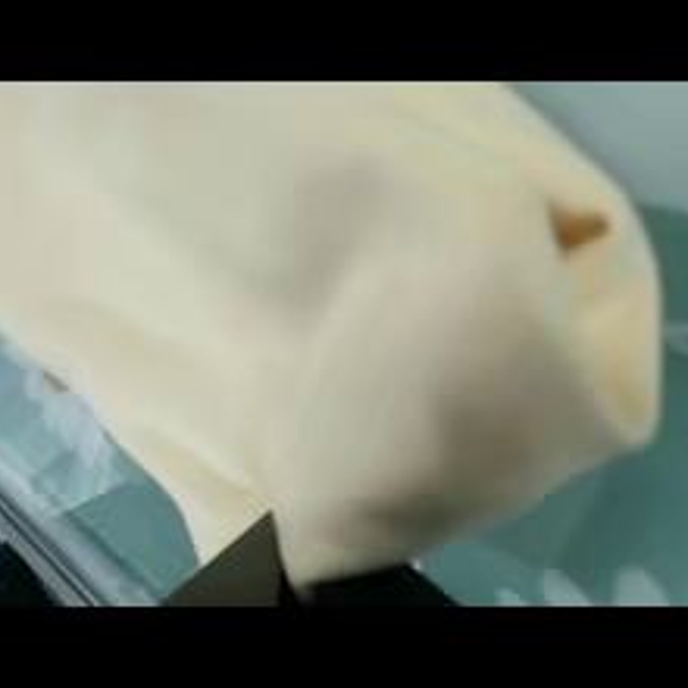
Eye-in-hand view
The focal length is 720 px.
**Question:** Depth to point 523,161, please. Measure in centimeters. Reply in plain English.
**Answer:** In this image, the depth of point 523,161 is roughly 13.9 centimeters.

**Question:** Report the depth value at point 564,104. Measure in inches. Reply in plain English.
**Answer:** Along the camera's viewing axis, point 564,104 is 5.3 inches out.

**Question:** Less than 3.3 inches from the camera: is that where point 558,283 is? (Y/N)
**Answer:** N

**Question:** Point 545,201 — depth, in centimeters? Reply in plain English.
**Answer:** Point 545,201 is at a depth of 13.9 centimeters.

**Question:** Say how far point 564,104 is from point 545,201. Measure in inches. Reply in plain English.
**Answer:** The vector from point 564,104 to point 545,201 has a length of 0.7 inches.

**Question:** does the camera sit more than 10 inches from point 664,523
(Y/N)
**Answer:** N

